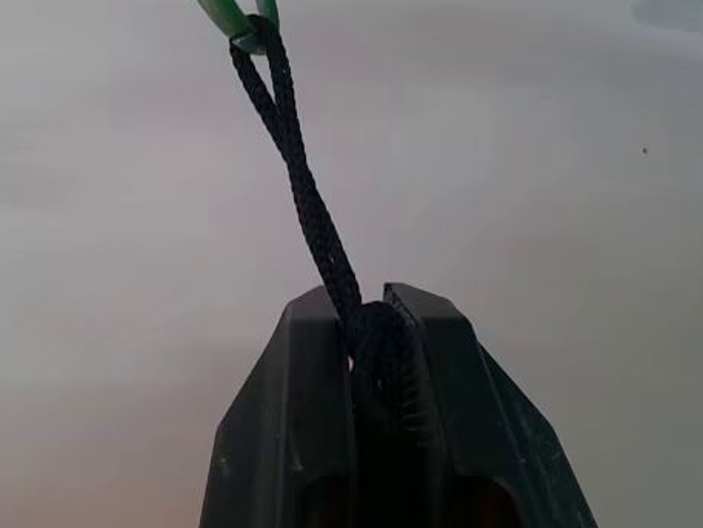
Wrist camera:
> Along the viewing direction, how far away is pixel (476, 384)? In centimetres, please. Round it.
Close to 7 centimetres.
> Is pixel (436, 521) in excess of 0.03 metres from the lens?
Yes
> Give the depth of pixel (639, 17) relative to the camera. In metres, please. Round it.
Depth: 0.34 metres.
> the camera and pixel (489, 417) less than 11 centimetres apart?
Yes
